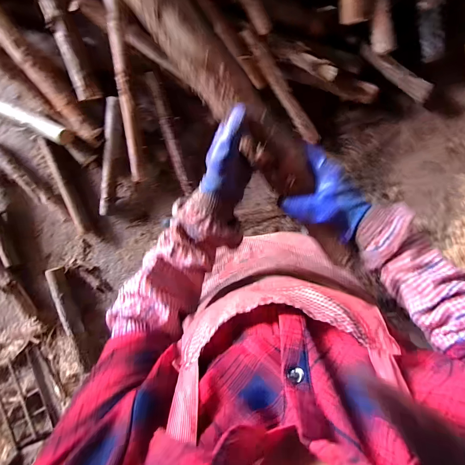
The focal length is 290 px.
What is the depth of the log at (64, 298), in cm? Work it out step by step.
Edge pixels: (51, 268), (75, 336)
True size ≈ 35.8 cm
Size in the image = √((75 − 51)² + (336 − 268)²) = 72 px
Distance = focal length × true size / size in the image = 290 × 35.8 / 72 = 144.2 cm
